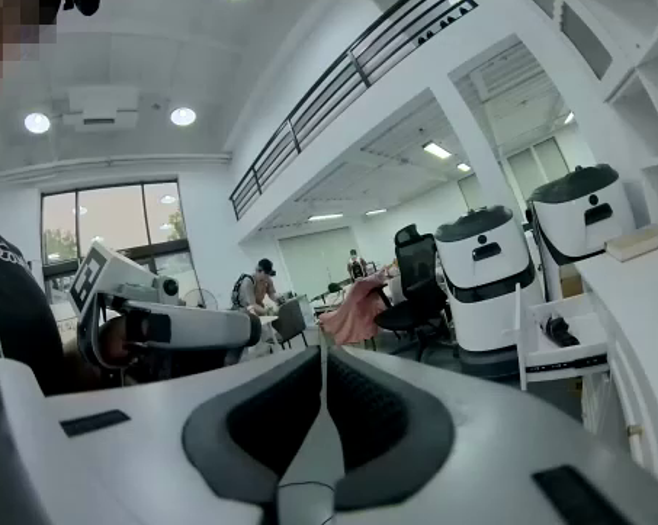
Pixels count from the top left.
Who's closer to the camera, the point at column 192, row 248 or the point at column 369, row 221?
[A] the point at column 369, row 221
[B] the point at column 192, row 248
B
Checking: how far is the point at column 160, row 238 from the point at column 275, row 213?
[A] 299 centimetres
[B] 158 centimetres
[C] 567 centimetres
A
How far into the scene is the point at column 145, row 219, counting from the camera?
[A] 906 centimetres
[B] 427 centimetres
B
How far off is the point at column 307, row 115 from whoever took this picture?
[A] 1099 centimetres
[B] 584 centimetres
[C] 165 centimetres
[D] 310 centimetres
D
The point at column 275, row 213 and the point at column 459, row 177: which of them is farther from the lens?
[A] the point at column 275, row 213
[B] the point at column 459, row 177
B
For this image, determine the depth of the point at column 160, row 238.
[A] 445 centimetres
[B] 247 centimetres
A
How far from the point at column 307, row 115 is the point at column 192, row 248?
[A] 194 centimetres
[B] 397 centimetres
B
